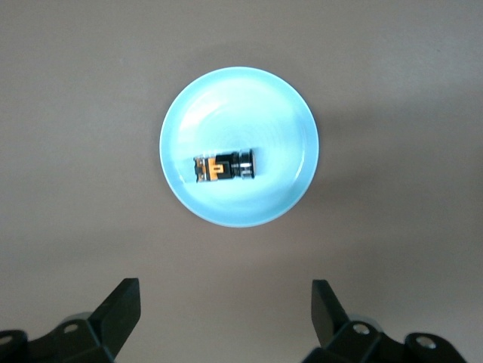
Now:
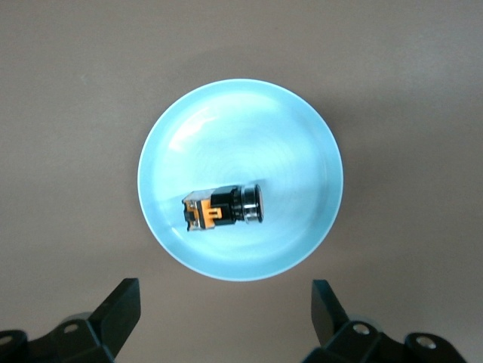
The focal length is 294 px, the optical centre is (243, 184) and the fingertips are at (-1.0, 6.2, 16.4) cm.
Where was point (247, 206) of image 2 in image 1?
[243, 165]
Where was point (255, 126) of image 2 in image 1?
[253, 105]
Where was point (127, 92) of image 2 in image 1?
[155, 74]
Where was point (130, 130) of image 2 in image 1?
[155, 103]
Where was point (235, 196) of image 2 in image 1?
[234, 156]
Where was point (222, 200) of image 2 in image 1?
[224, 158]
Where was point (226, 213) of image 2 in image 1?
[226, 169]
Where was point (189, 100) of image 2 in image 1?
[202, 81]
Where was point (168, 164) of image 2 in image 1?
[183, 132]
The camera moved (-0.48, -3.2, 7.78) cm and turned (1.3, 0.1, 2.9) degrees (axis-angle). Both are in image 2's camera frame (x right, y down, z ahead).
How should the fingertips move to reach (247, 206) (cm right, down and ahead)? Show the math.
Same point in image 1: (243, 165)
Lens distortion: small
With the camera's turn undone = (243, 165) rotated by (-1.3, -0.1, -2.9) degrees = (242, 172)
Disparity in y = 172 − 206 = -34 px
Pixels from centre = 172 − 184 = -12 px
Depth = (focal length × move down − pixels from centre × move ahead) ÷ disparity = (294 × (-3.2) − (-12) × 7.78) ÷ (-34) = (-940.8 − (-93.36)) ÷ (-34) = -847.44 ÷ (-34) = 24.9 cm
Right of the camera = (x − centre x) × depth ÷ focal length = (247 − 243) × 24.9 ÷ 294 = 0.3 cm
Down from the camera = (y − centre y) × depth ÷ focal length = (206 − 184) × 24.9 ÷ 294 = 1.9 cm
Offset = (right, down, depth) − fingertips = (0.3, 1.9, 24.9) − (-1.0, 6.2, 16.4) = (1.3, -4.3, 8.5) cm
Would the fingertips close on that exact spot? no
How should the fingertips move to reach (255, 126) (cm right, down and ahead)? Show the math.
Same point in image 1: (253, 105)
Lens distortion: small
With the camera's turn undone = (253, 105) rotated by (-1.3, -0.1, -2.9) degrees = (249, 112)
Disparity in y = 112 − 126 = -14 px
Pixels from centre = 112 − 184 = -72 px
Depth = (focal length × move down − pixels from centre × move ahead) ÷ disparity = (294 × (-3.2) − (-72) × 7.78) ÷ (-14) = (-940.8 − (-560.16)) ÷ (-14) = -380.64 ÷ (-14) = 27.2 cm
Right of the camera = (x − centre x) × depth ÷ focal length = (255 − 243) × 27.2 ÷ 294 = 1.1 cm
Down from the camera = (y − centre y) × depth ÷ focal length = (126 − 184) × 27.2 ÷ 294 = -5.4 cm
Offset = (right, down, depth) − fingertips = (1.1, -5.4, 27.2) − (-1.0, 6.2, 16.4) = (2.1, -11.6, 10.8) cm
Would the fingertips close on that exact spot? no
